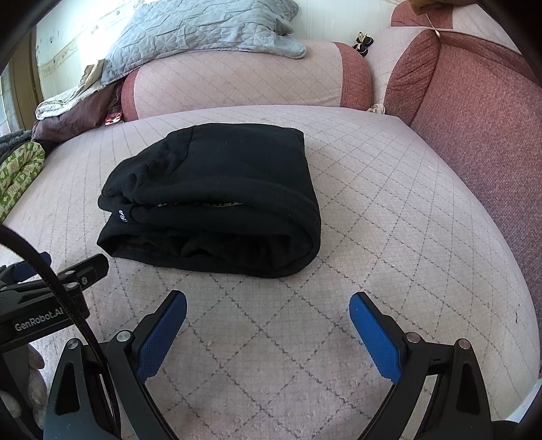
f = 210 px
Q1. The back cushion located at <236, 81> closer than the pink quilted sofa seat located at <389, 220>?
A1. Nope.

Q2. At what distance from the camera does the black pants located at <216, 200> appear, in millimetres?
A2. Approximately 118 millimetres.

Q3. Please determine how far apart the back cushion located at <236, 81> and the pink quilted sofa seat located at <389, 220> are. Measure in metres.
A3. Roughly 0.511 metres in a straight line.

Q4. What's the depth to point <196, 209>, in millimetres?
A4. It's 119 millimetres away.

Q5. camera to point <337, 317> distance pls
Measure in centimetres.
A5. Its depth is about 12.1 centimetres.

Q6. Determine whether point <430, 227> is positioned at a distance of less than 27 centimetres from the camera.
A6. Yep.

